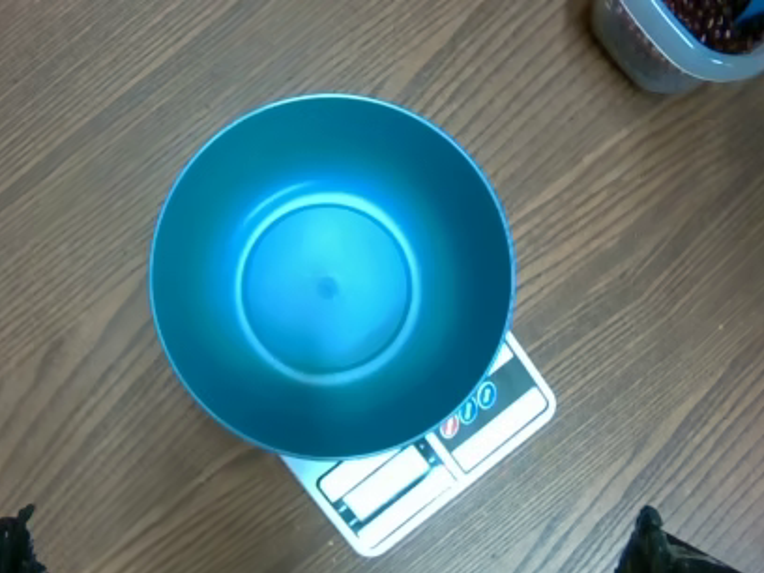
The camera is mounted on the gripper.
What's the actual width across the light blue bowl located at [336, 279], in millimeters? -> Probably around 166mm.
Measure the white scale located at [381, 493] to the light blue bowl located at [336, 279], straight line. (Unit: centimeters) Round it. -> 13cm
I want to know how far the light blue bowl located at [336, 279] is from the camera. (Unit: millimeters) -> The camera is 343mm from the light blue bowl located at [336, 279].
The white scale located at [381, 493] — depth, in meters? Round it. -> 0.36m from the camera.
